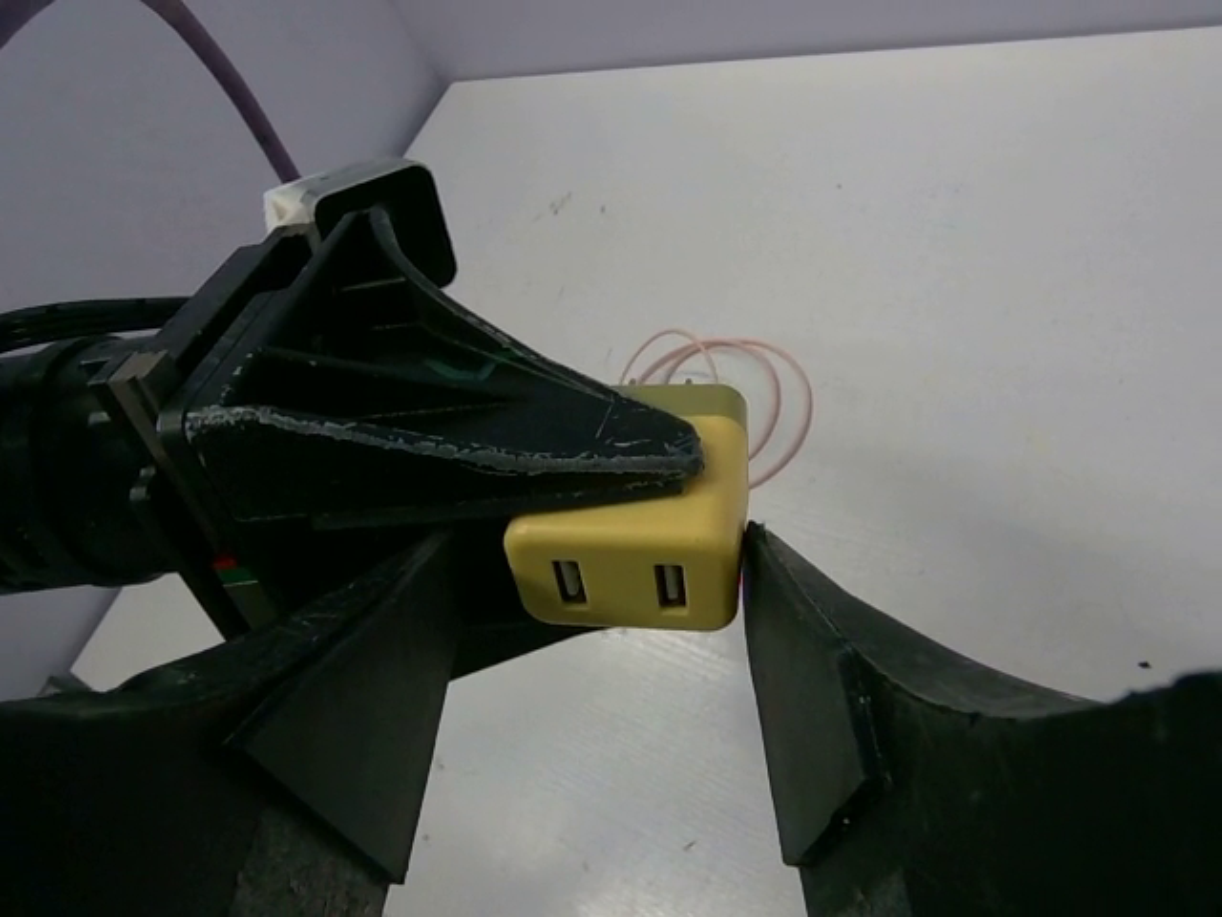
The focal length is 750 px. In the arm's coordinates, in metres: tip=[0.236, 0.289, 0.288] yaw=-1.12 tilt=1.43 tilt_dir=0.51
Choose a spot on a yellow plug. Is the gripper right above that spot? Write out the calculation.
Yellow plug: pixel (652, 562)
Spot straight below the gripper: (599, 547)
Error right in the picture ≈ 0.017 m
Error up in the picture ≈ -0.011 m
Picture right, in the arm's axes = (cos(yaw), sin(yaw)) = (cos(-1.12), sin(-1.12)) = (0.436, -0.900)
Picture up, in the arm's axes = (-sin(yaw), cos(yaw)) = (0.900, 0.436)
Move = error right * picture right + error up * picture up = 0.017 * (0.436, -0.900) + (-0.011) * (0.900, 0.436) = (-0.002, -0.020) m
Goal = tip + move = (0.236, 0.289) + (-0.002, -0.020) = (0.234, 0.269) m
Distance to move = sqrt((-0.002)^2 + (-0.020)^2) = 0.02010 m
Lined up (within 0.02 m)? 0.02010 >= 0.02, so no
